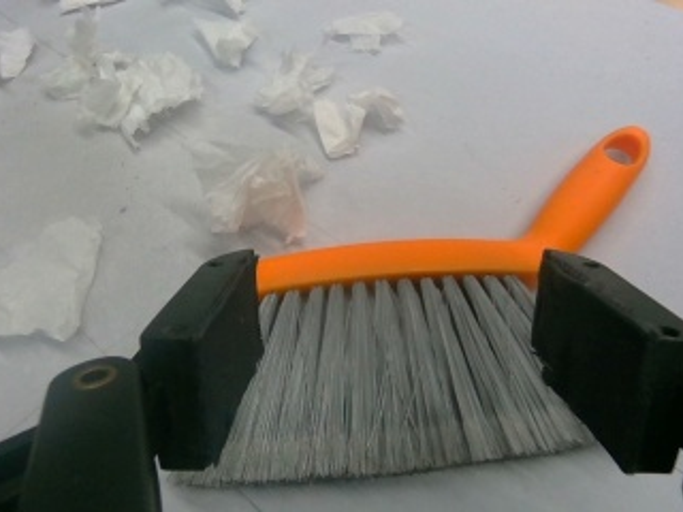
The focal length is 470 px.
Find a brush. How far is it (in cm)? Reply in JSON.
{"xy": [395, 389], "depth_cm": 14.6}
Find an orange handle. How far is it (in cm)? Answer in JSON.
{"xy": [588, 197], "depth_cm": 19.5}
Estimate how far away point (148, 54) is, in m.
0.27
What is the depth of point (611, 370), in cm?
7.5
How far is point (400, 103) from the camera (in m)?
0.25
